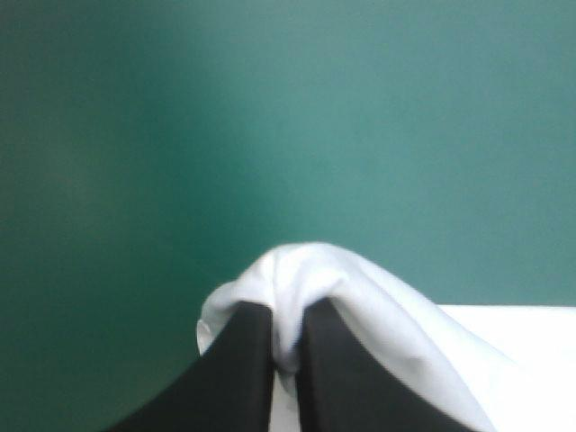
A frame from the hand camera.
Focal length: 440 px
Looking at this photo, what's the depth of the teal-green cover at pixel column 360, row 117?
~9in
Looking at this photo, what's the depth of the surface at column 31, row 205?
~10in
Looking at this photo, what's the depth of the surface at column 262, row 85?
~10in
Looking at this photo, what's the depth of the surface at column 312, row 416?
~3in
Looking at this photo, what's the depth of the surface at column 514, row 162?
~9in
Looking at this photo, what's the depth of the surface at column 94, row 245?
~9in
